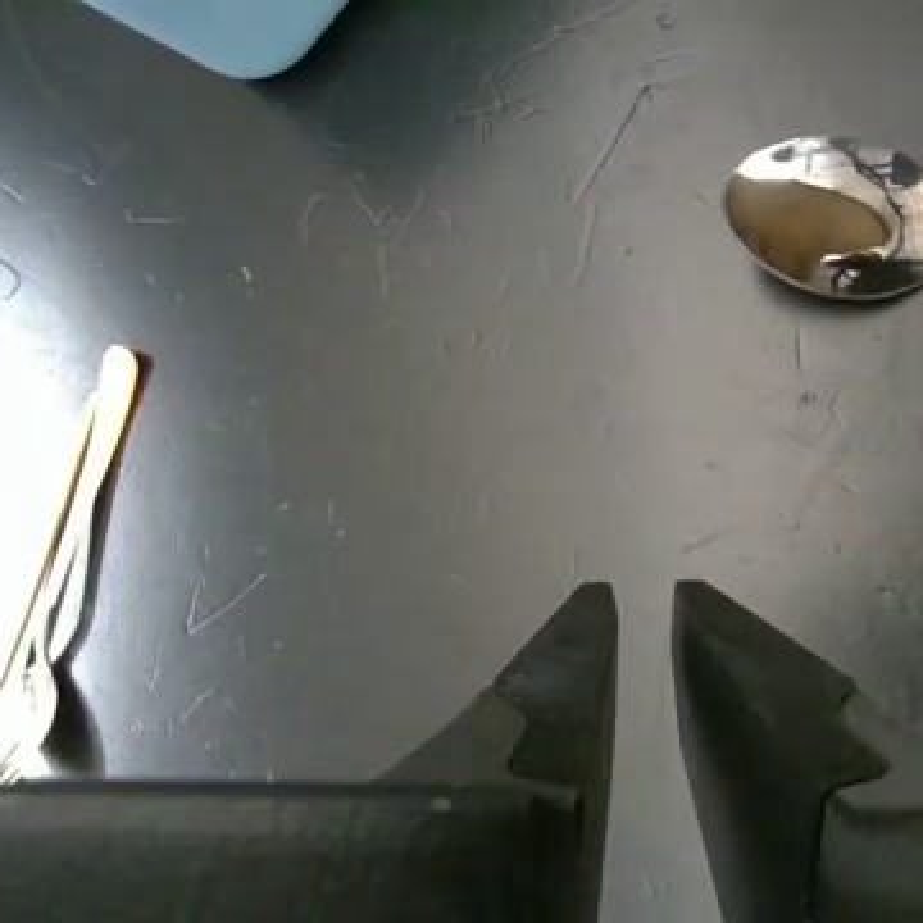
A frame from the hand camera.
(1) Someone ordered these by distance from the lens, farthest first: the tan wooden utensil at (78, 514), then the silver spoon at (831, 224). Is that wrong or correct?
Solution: Correct.
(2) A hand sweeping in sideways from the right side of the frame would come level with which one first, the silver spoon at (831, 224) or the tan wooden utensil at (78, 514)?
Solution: The silver spoon.
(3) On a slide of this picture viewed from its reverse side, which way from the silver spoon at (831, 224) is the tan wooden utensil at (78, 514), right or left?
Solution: Right.
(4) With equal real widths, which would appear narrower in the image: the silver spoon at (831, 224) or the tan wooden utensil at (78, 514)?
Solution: The tan wooden utensil.
